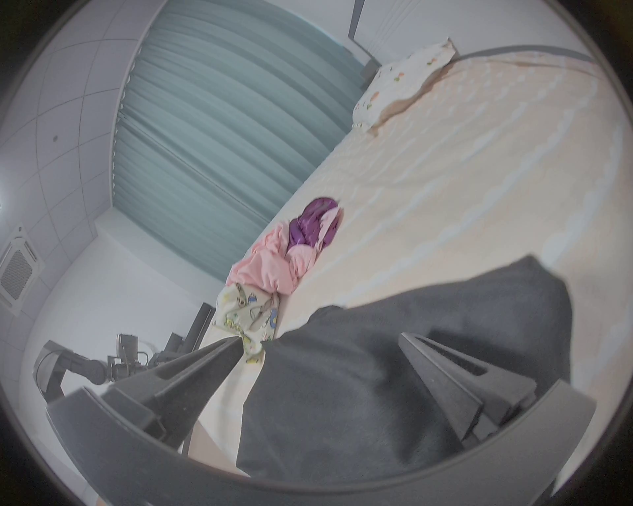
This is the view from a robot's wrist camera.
<question>between the point at (249, 356) and the point at (288, 137) which is further from camera</question>
<answer>the point at (288, 137)</answer>
<question>Between the point at (287, 300) and the point at (413, 228), how far is it?</question>
<answer>26.1 cm</answer>
<question>the point at (287, 300) or the point at (376, 134) nearer to camera</question>
<answer>the point at (287, 300)</answer>
